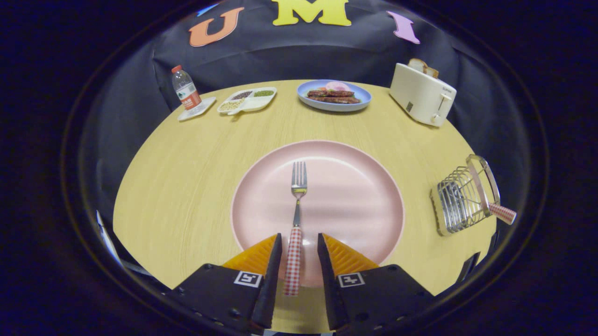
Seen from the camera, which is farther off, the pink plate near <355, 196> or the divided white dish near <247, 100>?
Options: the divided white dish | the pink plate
the divided white dish

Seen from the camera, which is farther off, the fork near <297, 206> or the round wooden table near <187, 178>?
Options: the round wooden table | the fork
the round wooden table

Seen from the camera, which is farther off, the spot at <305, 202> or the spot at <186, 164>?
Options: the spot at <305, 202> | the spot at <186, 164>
the spot at <186, 164>

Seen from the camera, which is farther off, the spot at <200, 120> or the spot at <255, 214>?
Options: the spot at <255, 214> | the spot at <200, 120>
the spot at <200, 120>

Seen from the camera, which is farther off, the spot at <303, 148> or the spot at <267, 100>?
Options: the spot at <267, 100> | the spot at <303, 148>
the spot at <267, 100>

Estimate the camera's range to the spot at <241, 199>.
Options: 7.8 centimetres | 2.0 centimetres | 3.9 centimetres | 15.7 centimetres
15.7 centimetres

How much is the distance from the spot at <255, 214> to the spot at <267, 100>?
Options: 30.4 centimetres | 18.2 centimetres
30.4 centimetres

